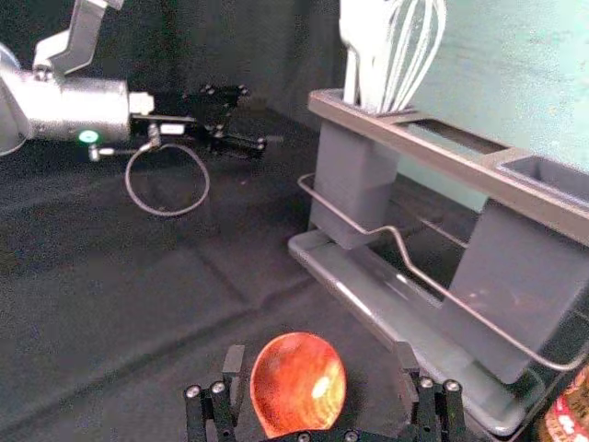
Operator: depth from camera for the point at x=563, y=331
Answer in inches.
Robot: 12.9 inches from the camera.
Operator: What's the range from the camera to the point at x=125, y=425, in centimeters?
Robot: Its depth is about 22.6 centimeters.
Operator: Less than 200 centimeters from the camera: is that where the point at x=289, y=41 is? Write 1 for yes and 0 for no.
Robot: 1
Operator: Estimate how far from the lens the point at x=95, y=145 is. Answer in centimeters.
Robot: Close to 35.4 centimeters.
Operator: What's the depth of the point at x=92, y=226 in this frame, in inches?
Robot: I'd estimate 15.1 inches.
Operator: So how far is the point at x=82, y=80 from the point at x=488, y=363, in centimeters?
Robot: About 38.5 centimeters, straight-line.
